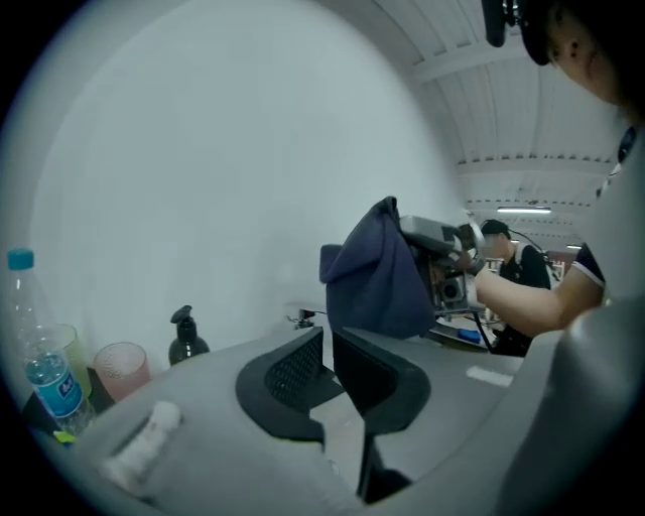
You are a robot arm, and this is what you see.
direct distance point x=263, y=210–the faucet at x=301, y=320:
0.205 m
the faucet at x=301, y=320 distance to camera:
0.233 m
range offset point x=410, y=170 behind point x=264, y=305:
0.342 m
point x=286, y=197 depth:
0.286 m
depth at point x=268, y=150:
0.250 m
